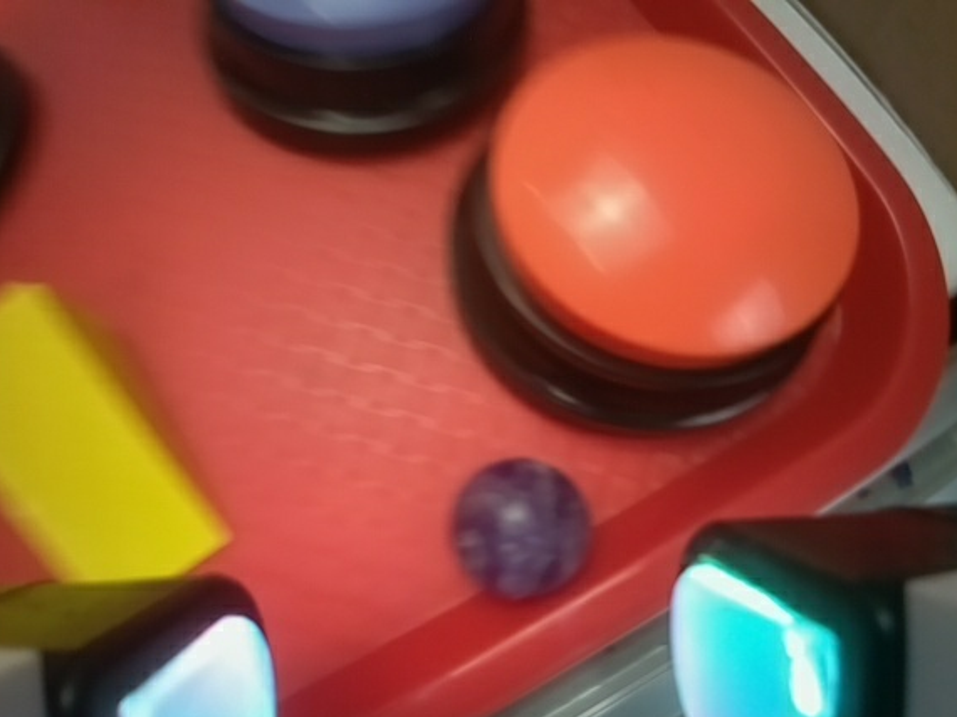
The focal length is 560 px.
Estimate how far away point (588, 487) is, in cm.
12.2
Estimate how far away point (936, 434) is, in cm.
12.4
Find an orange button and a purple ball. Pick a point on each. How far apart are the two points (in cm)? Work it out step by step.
Orange button: pixel (674, 195), depth ≈ 10.0 cm
Purple ball: pixel (522, 529), depth ≈ 9.7 cm
Difference across the image ≈ 6.6 cm
Depth difference = 10.0 - 9.7 = 0.3 cm
Straight-line distance = √(difference across the image² + depth difference²) = √(6.6² + 0.3²) = 6.6 cm
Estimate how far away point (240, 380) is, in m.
0.125
